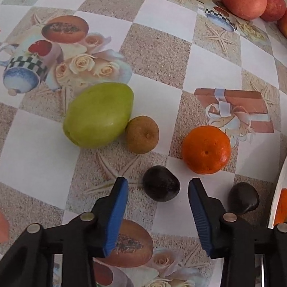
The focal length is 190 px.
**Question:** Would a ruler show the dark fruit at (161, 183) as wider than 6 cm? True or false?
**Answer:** False.

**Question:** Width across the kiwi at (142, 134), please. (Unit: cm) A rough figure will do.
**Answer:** 2 cm.

